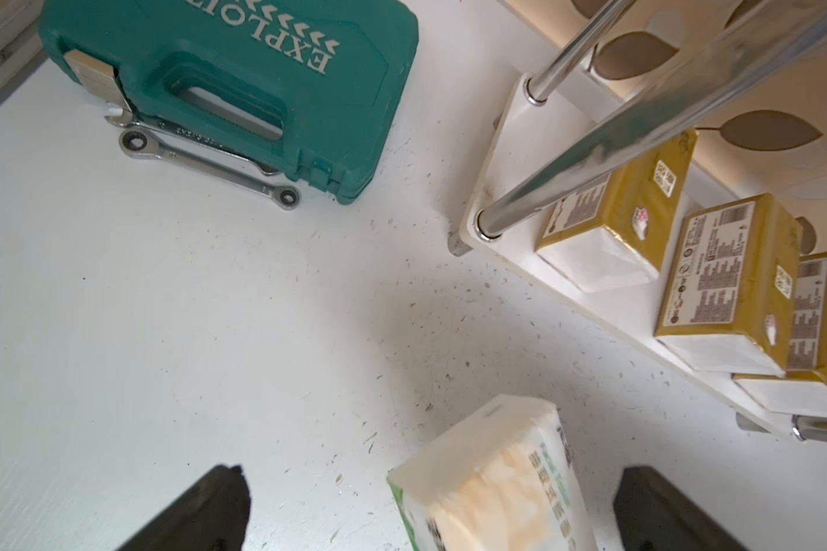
the green tool case at pixel [195, 2] distance along gripper axis: 12 inches
left/right shift for the wrench at pixel [139, 143]: 9 inches left
sideways offset of the green tool case at pixel [195, 2] from fingertips: 7 inches left
